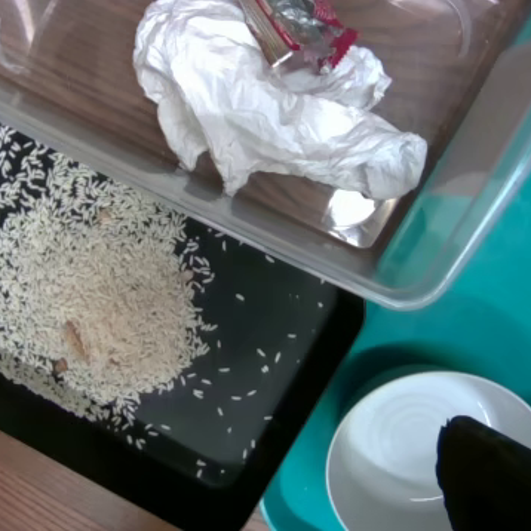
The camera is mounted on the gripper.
### How big a vertical shift, in the tool frame, aims the gripper at the white bowl at <384, 494>?
down by 19.8 centimeters

### How big a vertical shift, in the tool frame, aims the gripper at the black tray at <211, 502>?
down by 21.4 centimeters

### How big a vertical shift, in the tool frame, aims the gripper at the white tissue at <289, 123>?
up by 3.0 centimeters

### Along the gripper's pointing direction, would the black tray at <211, 502> lie beyond a 22 centimeters advance? (yes/no)
no

### remaining TCP advance to the white bowl at <384, 494>?
14.3 centimeters

